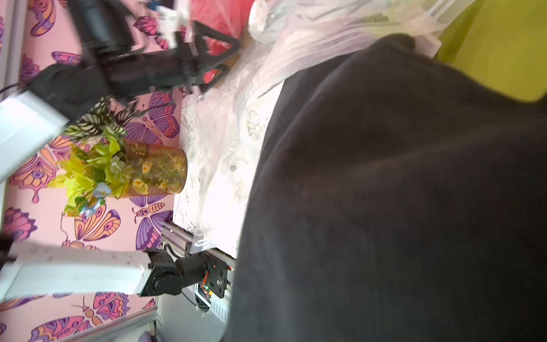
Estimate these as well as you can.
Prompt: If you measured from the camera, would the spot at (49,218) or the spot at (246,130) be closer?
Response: The spot at (246,130).

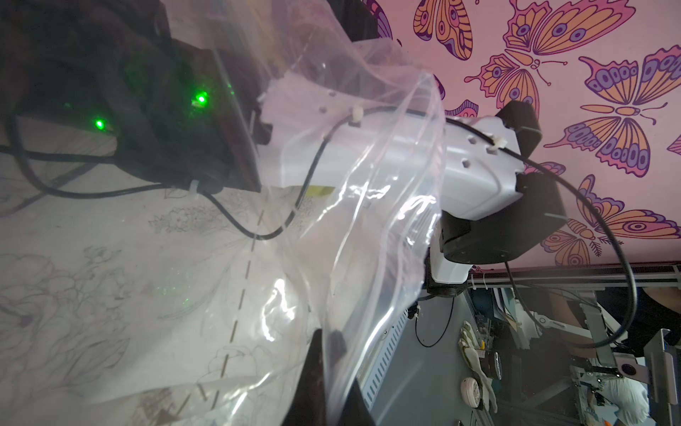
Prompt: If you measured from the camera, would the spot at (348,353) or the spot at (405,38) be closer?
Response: The spot at (348,353).

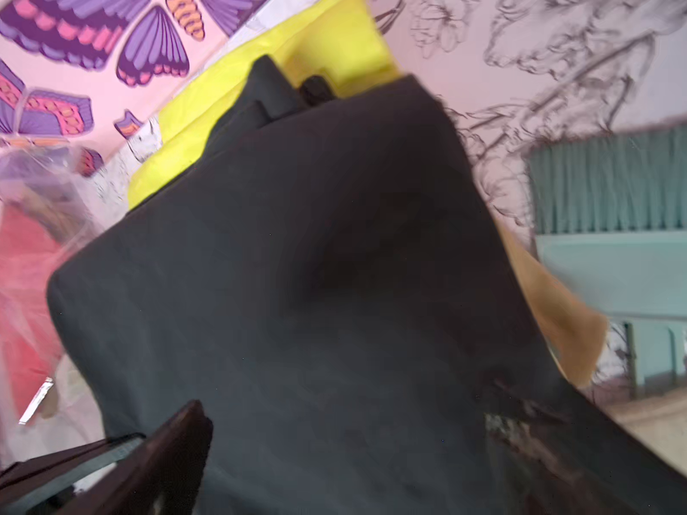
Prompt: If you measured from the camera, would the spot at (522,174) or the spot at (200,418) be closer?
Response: The spot at (200,418).

